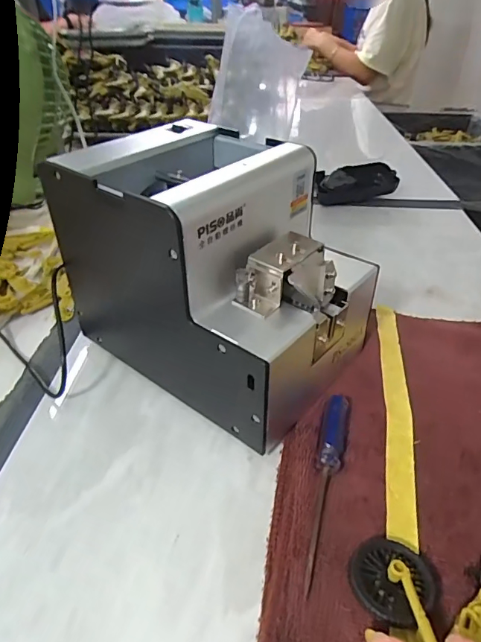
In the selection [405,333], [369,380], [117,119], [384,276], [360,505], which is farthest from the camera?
[117,119]

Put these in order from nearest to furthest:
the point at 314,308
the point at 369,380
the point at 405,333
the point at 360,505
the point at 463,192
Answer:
the point at 360,505 → the point at 314,308 → the point at 369,380 → the point at 405,333 → the point at 463,192

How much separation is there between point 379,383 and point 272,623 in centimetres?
16.7

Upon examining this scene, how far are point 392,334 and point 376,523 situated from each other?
6.44 inches

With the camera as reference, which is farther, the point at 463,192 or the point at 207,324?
the point at 463,192

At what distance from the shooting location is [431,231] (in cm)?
53.1

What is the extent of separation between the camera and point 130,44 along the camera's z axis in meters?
1.231

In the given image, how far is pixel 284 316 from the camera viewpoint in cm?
26.2

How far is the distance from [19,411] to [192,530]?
14.9 centimetres

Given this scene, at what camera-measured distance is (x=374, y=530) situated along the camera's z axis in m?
0.235

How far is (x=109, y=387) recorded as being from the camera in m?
0.325

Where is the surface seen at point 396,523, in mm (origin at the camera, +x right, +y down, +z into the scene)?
(81, 105, 237)

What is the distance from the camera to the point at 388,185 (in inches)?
22.98

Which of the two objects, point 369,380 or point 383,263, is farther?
point 383,263

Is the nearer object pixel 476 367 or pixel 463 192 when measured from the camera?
pixel 476 367

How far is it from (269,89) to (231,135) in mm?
850

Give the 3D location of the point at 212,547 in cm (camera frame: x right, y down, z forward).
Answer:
(-1.4, 11.8, 23.8)

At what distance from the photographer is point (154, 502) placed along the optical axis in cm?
25.6

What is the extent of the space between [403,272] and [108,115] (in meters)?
0.627

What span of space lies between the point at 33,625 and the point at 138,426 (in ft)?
0.384

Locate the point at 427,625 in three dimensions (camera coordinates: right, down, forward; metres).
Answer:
(0.076, 0.123, 0.185)

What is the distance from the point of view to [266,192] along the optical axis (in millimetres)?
276

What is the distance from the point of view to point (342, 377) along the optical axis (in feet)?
1.069
